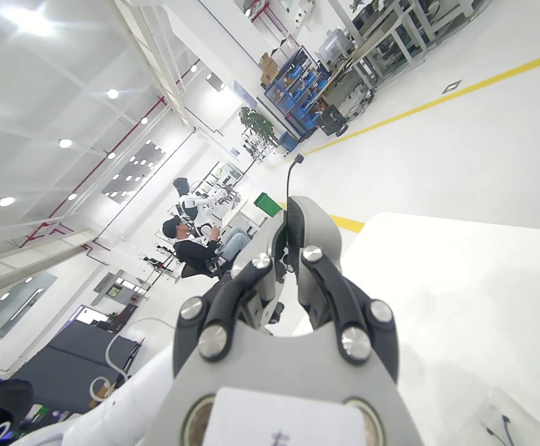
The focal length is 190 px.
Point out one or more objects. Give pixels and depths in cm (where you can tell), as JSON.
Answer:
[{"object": "tabletop", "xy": [443, 275], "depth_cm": 31.8}, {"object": "black zip tie", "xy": [289, 186]}]

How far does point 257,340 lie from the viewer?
2.37 inches

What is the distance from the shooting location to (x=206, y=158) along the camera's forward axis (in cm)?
639.2

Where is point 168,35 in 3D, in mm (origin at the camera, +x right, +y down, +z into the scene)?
(-2737, -4018, 4365)

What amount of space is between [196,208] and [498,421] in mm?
2872

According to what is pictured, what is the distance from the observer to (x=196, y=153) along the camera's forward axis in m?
6.296

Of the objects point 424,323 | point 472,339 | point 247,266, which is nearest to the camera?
point 247,266

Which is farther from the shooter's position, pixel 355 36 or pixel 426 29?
pixel 355 36

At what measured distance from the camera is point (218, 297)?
0.235 ft

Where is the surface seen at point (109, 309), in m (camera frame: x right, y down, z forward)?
(-4.445, 2.530, 4.737)

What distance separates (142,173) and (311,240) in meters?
7.451

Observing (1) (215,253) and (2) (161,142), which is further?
(2) (161,142)

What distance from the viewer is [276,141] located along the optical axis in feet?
17.276

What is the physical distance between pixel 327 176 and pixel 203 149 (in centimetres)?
521.8

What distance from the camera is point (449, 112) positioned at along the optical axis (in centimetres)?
161.2

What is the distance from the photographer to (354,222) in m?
1.639

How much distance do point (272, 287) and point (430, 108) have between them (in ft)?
8.176

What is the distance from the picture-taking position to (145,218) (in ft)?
19.302
